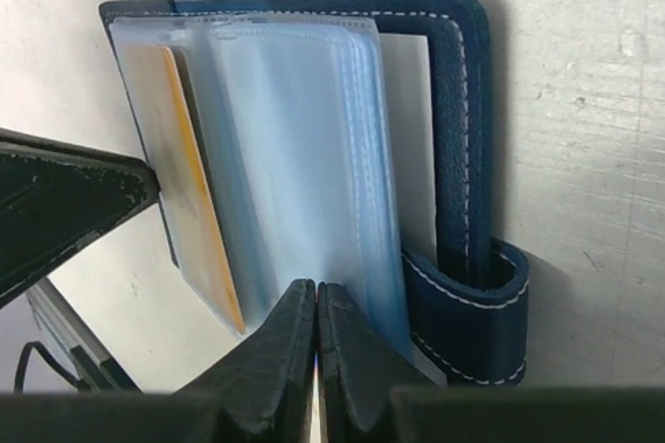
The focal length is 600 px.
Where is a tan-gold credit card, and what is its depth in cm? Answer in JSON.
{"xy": [160, 107], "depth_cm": 17.9}
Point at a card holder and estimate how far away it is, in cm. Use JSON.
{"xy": [467, 285], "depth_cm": 10.8}
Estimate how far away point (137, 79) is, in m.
0.189
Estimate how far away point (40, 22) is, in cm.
28.7
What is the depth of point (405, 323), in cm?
12.0
